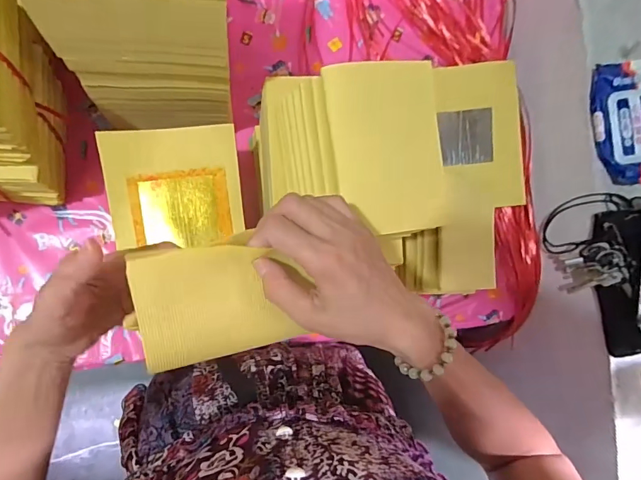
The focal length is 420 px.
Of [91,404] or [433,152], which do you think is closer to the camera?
[433,152]

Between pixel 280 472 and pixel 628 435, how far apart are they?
60.7cm

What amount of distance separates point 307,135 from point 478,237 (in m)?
0.348

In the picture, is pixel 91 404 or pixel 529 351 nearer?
pixel 529 351

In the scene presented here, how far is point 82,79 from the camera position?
1.470ft

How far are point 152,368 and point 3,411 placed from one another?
118mm

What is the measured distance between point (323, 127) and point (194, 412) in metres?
0.325

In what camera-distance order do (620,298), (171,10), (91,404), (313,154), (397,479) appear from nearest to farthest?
(397,479) → (171,10) → (313,154) → (620,298) → (91,404)

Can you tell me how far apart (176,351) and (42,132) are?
1.175 feet

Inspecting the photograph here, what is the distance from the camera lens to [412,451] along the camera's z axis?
338mm

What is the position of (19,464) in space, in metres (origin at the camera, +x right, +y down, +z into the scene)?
(-0.230, 0.172, 0.283)

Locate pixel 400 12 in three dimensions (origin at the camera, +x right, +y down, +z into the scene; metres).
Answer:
(0.127, -0.373, 0.753)

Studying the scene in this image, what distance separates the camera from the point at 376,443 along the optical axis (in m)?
0.310

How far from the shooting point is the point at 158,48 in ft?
1.359

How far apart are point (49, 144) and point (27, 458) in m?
0.376

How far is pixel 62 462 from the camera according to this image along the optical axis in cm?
114.4

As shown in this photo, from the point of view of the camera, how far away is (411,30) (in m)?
0.752

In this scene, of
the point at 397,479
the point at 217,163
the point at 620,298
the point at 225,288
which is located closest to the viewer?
the point at 397,479

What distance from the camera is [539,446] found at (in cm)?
37.1

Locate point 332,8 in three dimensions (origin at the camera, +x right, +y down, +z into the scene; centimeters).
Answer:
(1.4, -37.0, 72.1)

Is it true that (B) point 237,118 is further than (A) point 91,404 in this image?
No

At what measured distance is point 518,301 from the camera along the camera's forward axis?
727 mm

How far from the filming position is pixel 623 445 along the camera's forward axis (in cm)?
62.8
